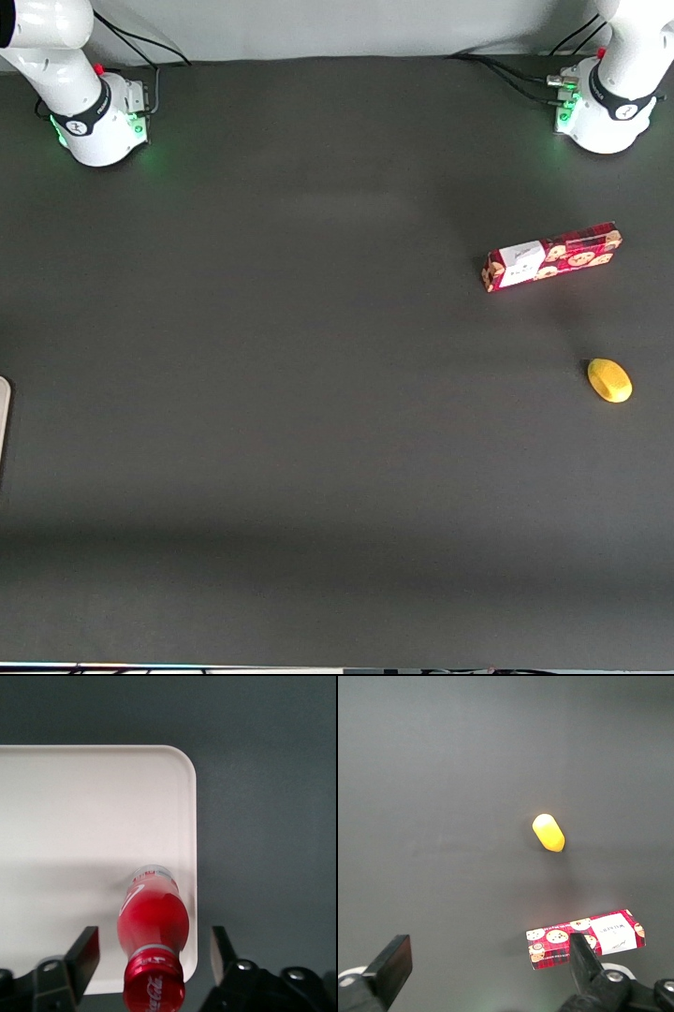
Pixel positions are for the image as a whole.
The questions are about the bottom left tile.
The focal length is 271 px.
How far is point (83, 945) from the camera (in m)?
0.12
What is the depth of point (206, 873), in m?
0.31
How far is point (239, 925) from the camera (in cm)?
31.4
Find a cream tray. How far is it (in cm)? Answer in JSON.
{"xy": [46, 816], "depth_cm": 28.3}
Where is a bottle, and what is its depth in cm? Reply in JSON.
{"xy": [152, 921], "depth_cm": 17.0}
